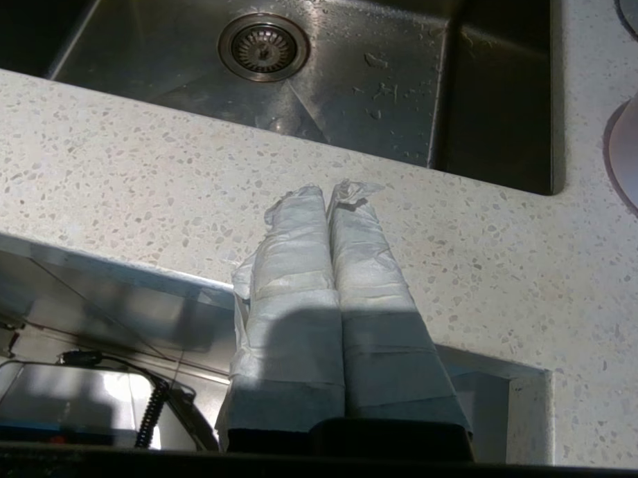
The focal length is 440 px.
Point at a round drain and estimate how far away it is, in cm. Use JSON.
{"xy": [262, 44], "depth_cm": 55.9}
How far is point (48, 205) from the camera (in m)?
0.231
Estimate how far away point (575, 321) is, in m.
0.223
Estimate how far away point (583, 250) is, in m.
0.239
